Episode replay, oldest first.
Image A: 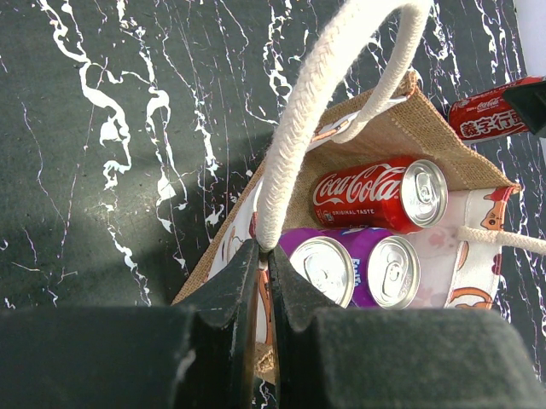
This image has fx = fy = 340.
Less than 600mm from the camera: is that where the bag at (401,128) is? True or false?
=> True.
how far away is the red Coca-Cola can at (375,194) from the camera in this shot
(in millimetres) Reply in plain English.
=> Depth: 258mm.
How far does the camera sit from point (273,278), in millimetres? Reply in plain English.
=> Depth: 108mm.
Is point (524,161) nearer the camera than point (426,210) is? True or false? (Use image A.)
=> False.
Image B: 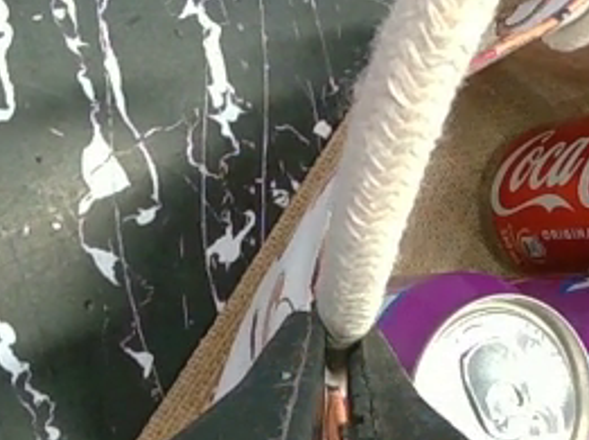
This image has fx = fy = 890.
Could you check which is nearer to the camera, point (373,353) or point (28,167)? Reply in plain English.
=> Point (373,353) is the nearer one.
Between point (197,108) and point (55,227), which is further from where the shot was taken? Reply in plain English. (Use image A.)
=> That would be point (197,108).
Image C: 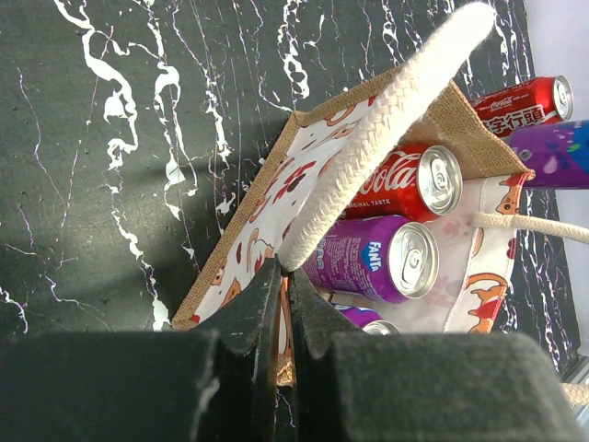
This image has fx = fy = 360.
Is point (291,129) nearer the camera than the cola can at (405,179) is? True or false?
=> False.
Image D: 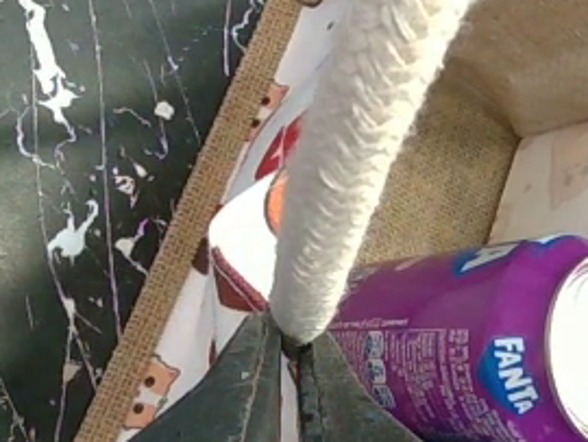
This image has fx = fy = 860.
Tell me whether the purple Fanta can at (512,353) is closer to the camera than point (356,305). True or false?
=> True.
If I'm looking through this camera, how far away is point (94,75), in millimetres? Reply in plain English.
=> Depth: 282mm.
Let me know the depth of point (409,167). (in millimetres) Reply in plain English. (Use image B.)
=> 101mm.
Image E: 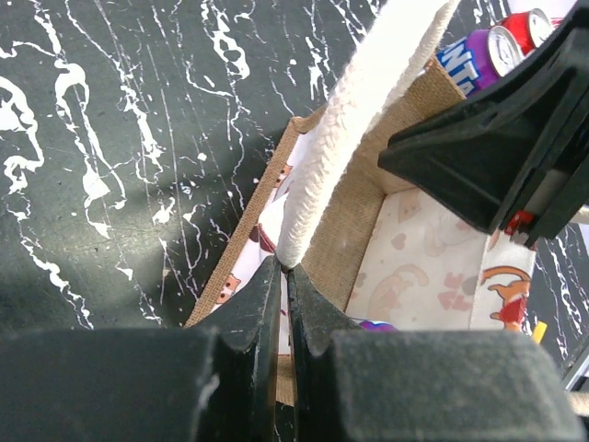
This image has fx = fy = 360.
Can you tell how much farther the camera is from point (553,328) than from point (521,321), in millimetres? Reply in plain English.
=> Point (553,328) sits 322mm further back.
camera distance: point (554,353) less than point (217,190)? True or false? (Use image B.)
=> True.
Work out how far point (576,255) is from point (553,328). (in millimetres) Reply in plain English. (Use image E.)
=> Around 152mm.
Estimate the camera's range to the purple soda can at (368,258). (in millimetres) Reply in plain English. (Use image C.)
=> It's roughly 248mm from the lens.
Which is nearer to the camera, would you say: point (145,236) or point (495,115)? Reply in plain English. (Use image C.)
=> It's point (145,236).
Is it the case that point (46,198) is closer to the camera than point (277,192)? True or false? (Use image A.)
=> False.
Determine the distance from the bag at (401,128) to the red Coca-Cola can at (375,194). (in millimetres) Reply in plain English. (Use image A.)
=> I'd say 53mm.
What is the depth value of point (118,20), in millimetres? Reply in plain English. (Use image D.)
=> Its depth is about 289mm.
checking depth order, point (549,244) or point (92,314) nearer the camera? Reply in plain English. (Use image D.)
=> Point (549,244) is nearer the lens.
